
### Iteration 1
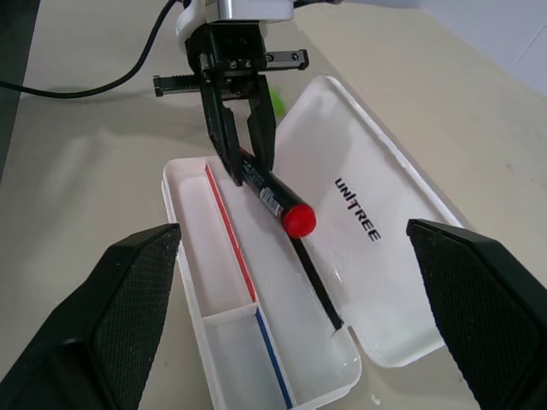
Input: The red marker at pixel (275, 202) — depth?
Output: 22 cm.
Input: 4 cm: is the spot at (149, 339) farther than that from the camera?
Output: Yes.

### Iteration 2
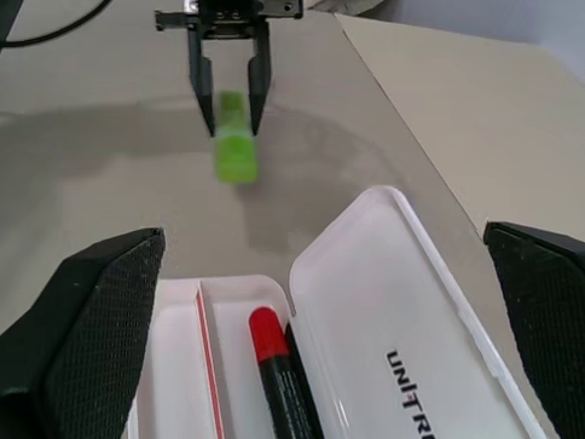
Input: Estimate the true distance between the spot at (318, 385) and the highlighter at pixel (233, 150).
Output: 15 cm.
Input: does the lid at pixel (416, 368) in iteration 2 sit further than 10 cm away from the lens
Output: Yes.

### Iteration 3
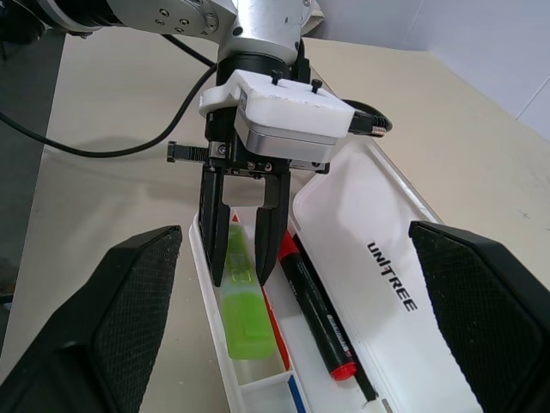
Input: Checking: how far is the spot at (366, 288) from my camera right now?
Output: 23 cm.
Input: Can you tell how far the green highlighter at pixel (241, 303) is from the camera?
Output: 19 cm.
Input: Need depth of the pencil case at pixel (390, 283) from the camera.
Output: 22 cm.
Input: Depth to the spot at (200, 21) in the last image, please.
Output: 21 cm.
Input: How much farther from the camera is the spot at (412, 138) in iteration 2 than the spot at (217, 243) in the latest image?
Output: 28 cm.
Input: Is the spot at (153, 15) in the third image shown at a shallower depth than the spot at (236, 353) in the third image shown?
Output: No.
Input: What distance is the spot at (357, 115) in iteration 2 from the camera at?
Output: 48 cm.
